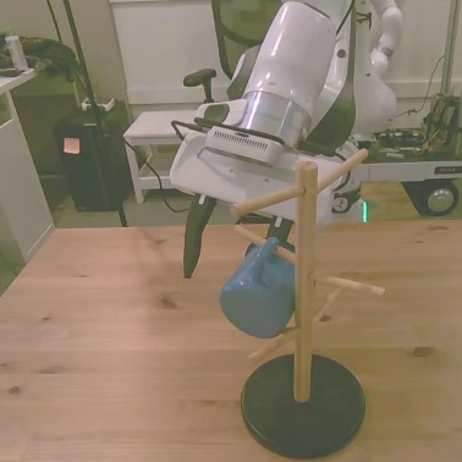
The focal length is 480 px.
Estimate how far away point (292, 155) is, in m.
0.55
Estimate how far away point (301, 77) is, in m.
0.55
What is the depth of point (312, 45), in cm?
54.9
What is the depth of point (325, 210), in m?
0.54
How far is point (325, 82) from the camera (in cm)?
66.3
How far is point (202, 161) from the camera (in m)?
0.58
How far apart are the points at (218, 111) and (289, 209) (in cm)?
14.6
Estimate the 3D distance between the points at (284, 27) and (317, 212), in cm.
21.7
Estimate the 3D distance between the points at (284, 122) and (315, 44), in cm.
10.0
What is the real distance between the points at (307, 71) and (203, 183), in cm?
17.6
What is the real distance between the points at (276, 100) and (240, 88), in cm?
9.4
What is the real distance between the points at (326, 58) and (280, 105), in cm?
9.0
